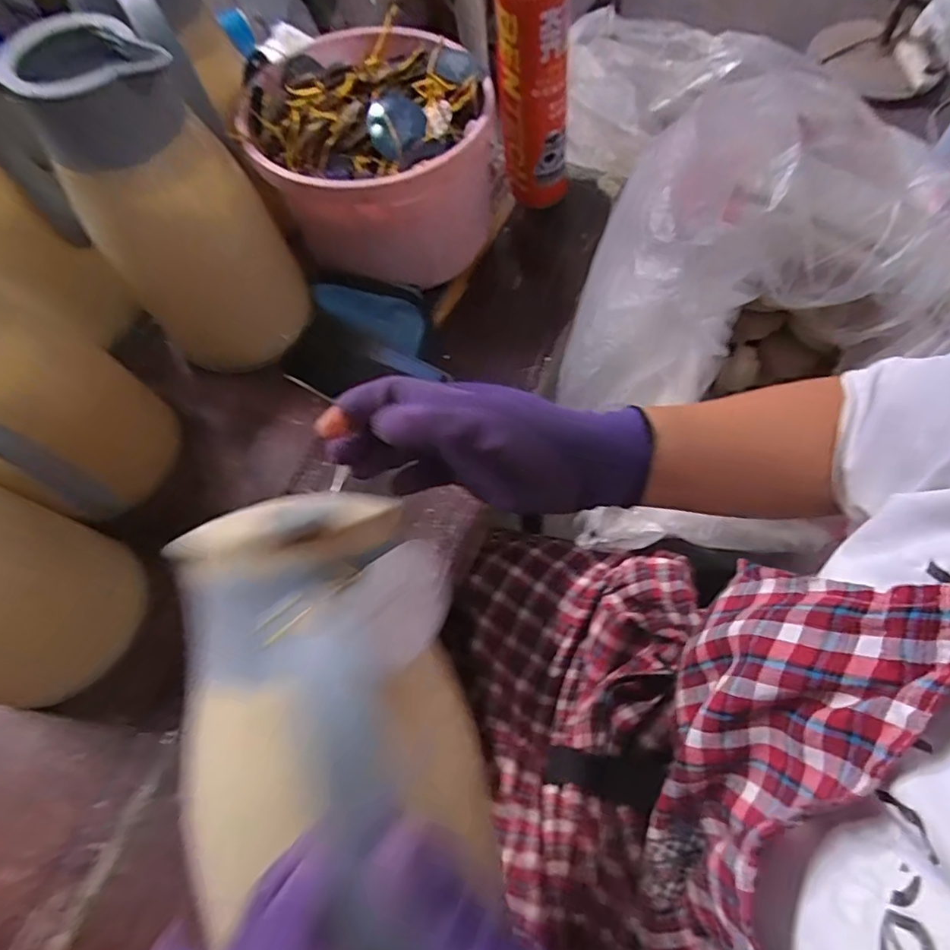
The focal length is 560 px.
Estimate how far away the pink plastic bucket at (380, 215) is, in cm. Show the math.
Edges: (241, 147), (501, 149)
Physical size ~ 25.6 cm
Size in the image = sqrt((501 - 241)**2 + (149 - 147)**2) = 260 px
Distance from the camera = focal length * physical size / size in the image = 560 * 25.6 / 260 = 55.1 cm
